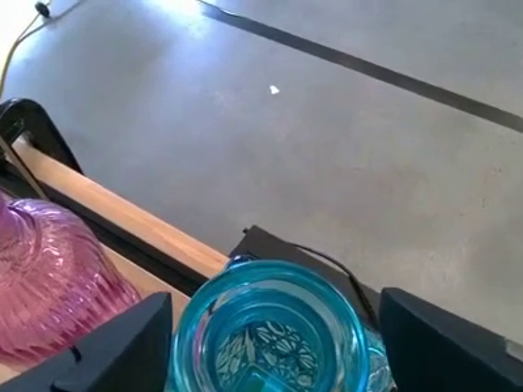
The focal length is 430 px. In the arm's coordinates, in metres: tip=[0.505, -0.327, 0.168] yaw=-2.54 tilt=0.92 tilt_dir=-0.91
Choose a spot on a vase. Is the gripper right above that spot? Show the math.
Vase: at (271, 346)
Going straight down, the gripper lands at: (278, 313)
Error right in the picture ≈ -0.002 m
Error up in the picture ≈ -0.007 m
Picture right, in the arm's axes = (cos(yaw), sin(yaw)) = (cos(-2.54), sin(-2.54)) = (-0.824, -0.566)
Picture up, in the arm's axes = (-sin(yaw), cos(yaw)) = (0.566, -0.824)
Move = error right * picture right + error up * picture up = -0.002 * (-0.824, -0.566) + (-0.007) * (0.566, -0.824) = (-0.002, 0.007) m
Goal = tip + move = (0.505, -0.327) + (-0.002, 0.007) = (0.503, -0.320) m
Distance to move = sqrt((-0.002)^2 + 0.007^2) = 0.007 m
Lined up (within 0.02 m)? 0.007 < 0.02, so yes
